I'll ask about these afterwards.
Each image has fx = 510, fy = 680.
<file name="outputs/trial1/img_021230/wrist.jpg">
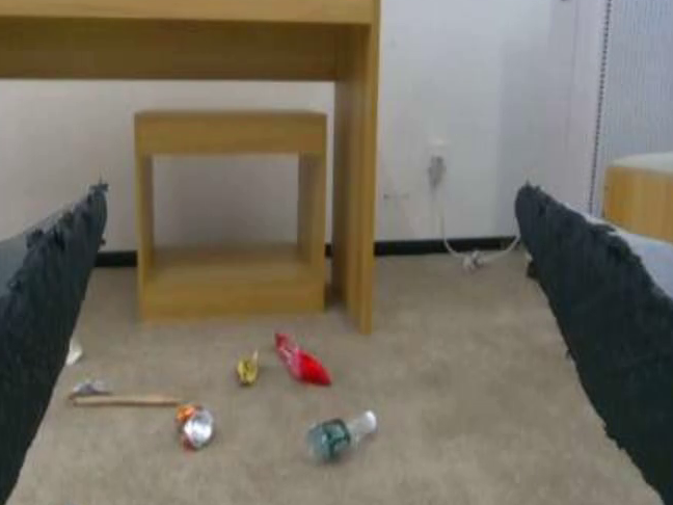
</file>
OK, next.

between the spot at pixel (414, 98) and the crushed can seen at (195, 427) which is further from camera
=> The spot at pixel (414, 98) is further.
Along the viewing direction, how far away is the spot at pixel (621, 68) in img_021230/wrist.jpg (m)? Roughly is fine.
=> Roughly 1.6 m from the viewpoint.
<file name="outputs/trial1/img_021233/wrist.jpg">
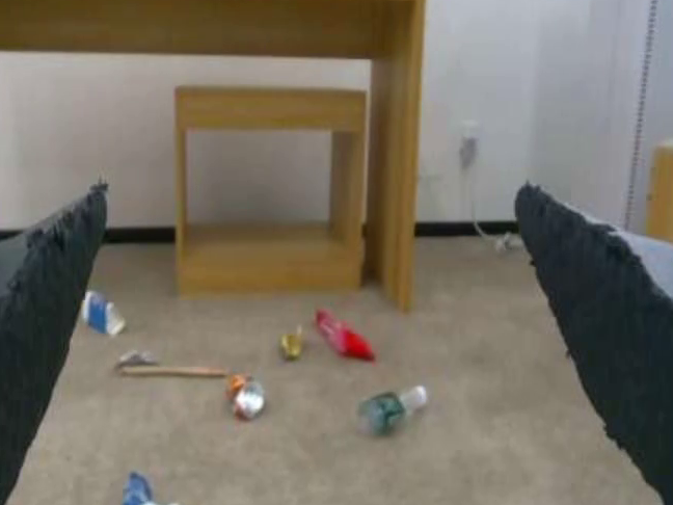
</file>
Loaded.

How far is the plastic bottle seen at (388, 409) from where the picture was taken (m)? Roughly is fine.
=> About 1.0 m from the camera.
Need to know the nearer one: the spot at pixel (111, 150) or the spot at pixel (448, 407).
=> The nearer one is the spot at pixel (448, 407).
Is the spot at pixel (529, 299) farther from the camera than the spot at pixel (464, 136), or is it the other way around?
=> The spot at pixel (464, 136) is the farther one.
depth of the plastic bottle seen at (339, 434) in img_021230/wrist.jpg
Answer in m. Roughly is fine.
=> About 1.0 m from the camera.
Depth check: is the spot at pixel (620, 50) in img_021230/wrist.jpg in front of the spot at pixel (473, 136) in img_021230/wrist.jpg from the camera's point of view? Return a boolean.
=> true
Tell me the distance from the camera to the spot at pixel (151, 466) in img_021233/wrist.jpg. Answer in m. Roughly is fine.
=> Around 0.9 m.
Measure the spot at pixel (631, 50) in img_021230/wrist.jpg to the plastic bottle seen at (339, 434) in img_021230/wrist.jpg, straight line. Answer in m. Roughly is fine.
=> ~1.3 m
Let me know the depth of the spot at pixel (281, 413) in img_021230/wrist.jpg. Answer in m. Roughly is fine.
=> The spot at pixel (281, 413) in img_021230/wrist.jpg sits about 1.1 m away.
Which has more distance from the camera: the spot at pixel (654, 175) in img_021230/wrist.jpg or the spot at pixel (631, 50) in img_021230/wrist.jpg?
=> The more distant is the spot at pixel (631, 50) in img_021230/wrist.jpg.
